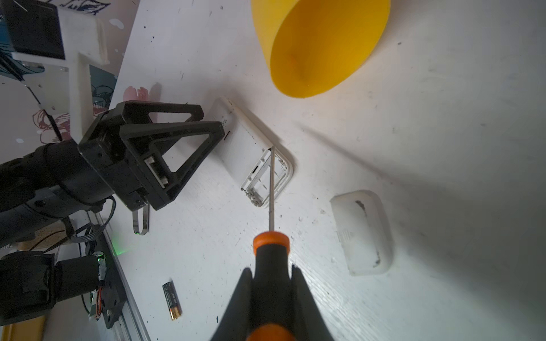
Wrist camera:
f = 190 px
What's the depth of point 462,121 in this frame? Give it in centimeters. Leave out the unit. 11.9
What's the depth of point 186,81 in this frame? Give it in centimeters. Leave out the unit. 29.6
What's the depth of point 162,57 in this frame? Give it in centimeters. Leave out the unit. 34.9
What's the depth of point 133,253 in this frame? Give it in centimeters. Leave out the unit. 33.5
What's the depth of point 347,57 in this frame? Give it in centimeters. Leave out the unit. 15.1
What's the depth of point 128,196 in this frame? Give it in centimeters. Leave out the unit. 16.4
